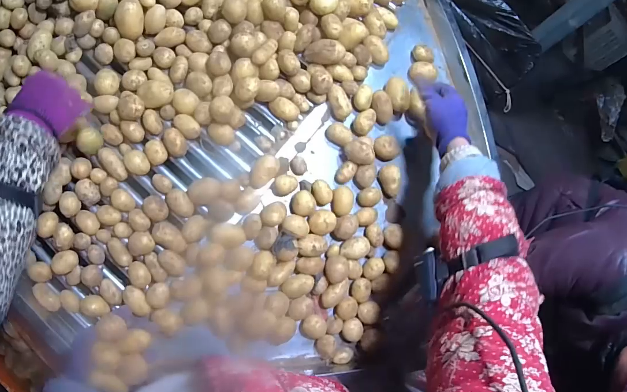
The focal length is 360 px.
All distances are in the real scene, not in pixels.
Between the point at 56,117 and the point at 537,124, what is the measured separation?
202.8 cm

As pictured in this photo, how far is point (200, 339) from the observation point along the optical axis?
54.9 cm

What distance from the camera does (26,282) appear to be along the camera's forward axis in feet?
1.419

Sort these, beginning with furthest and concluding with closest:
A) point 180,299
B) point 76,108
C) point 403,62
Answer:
point 403,62 → point 180,299 → point 76,108

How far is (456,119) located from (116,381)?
24.35 inches

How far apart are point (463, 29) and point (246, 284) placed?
74.1 centimetres

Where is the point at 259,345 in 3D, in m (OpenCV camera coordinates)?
(-0.079, 0.243, 0.539)

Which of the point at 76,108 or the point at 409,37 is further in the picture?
the point at 409,37

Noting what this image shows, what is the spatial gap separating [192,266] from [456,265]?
0.371 metres

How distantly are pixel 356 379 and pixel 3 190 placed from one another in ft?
1.931

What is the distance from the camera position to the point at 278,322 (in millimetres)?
504

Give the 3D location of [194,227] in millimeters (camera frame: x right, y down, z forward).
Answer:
(-176, 49, 511)

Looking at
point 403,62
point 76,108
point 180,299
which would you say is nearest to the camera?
point 76,108

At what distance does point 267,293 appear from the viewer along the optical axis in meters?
0.552

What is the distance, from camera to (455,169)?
0.455 m

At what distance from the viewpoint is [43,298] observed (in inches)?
16.87

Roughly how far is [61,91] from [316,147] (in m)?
0.400

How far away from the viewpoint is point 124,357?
0.390 metres

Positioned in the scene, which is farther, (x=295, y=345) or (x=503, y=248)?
(x=295, y=345)

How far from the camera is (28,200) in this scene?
0.284 meters

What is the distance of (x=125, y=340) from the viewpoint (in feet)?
1.277

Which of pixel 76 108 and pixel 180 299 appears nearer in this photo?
pixel 76 108

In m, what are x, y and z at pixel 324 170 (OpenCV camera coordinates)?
(0.018, -0.042, 0.590)
